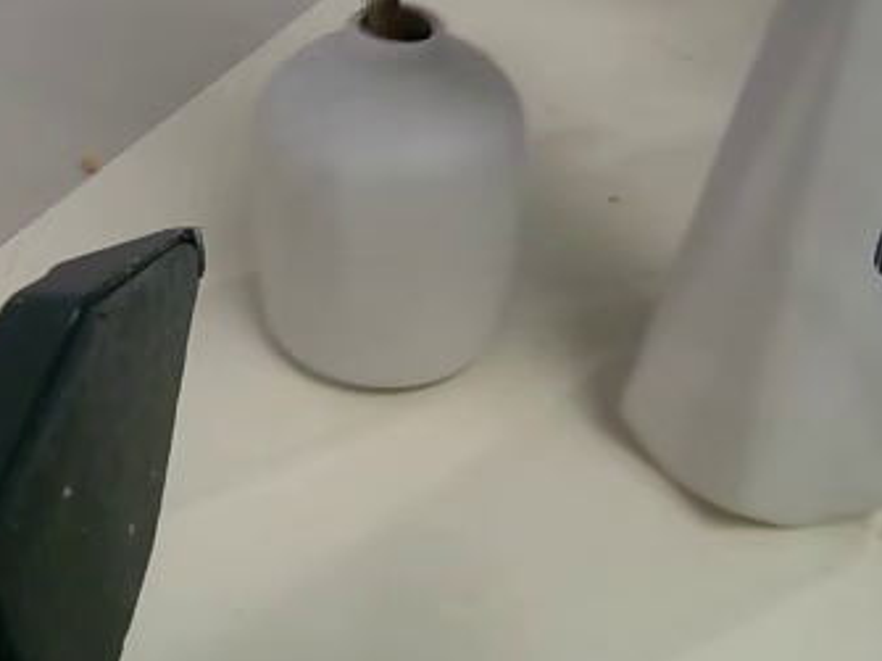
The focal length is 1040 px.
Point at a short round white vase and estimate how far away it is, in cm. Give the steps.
Pixel: (390, 146)
Endpoints: (253, 193), (519, 207)
Span in pixels = √((519 - 253)² + (207 - 193)²) = 266 px
Physical span ≈ 6.9 cm
Depth = focal length × physical span / span in pixels = 1040 × 6.9 / 266 = 27.0 cm
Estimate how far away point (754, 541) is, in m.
0.26
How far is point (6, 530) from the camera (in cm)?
6.1
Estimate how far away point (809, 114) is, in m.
0.21
